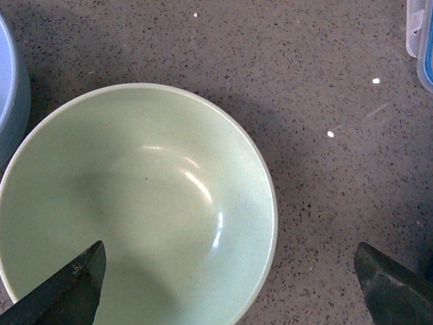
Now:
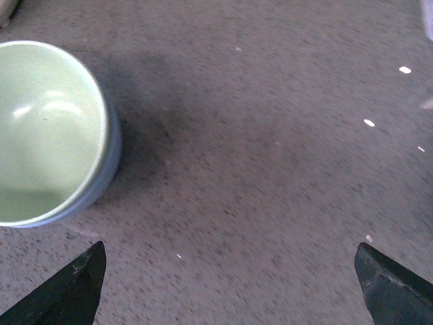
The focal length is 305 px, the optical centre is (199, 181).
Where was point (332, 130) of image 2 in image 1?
[290, 136]
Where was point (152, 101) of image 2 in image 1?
[75, 59]
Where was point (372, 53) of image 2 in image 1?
[345, 55]
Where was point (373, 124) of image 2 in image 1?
[334, 137]
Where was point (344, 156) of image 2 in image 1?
[299, 169]
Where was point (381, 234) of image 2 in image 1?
[324, 265]
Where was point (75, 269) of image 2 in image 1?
on the gripper
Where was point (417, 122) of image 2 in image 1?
[379, 143]
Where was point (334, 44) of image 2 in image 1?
[307, 35]
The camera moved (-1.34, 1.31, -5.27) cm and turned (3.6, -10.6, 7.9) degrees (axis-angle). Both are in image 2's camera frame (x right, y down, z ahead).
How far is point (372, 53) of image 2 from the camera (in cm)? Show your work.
Same point in image 1: (345, 55)
Lens distortion: small
With the camera's turn undone = (345, 55) rotated by (-3.6, 10.6, -7.9) degrees = (396, 40)
Parallax in x = 396 - 372 = 24 px
Pixels from centre = 396 - 199 = 197 px
Depth = (focal length * move right - pixels from centre * move ahead) / parallax = (305 * (-1.34) - 197 * (-5.27)) / 24 = (-408.7 - (-1038.19)) / 24 = 629.49 / 24 = 26.2 cm
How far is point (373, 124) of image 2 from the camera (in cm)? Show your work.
Same point in image 1: (334, 137)
Lens distortion: small
With the camera's turn undone = (334, 137) rotated by (-3.6, 10.6, -7.9) degrees = (399, 129)
Parallax in x = 399 - 373 = 26 px
Pixels from centre = 399 - 199 = 200 px
Depth = (focal length * move right - pixels from centre * move ahead) / parallax = (305 * (-1.34) - 200 * (-5.27)) / 26 = (-408.7 - (-1054)) / 26 = 645.3 / 26 = 24.8 cm
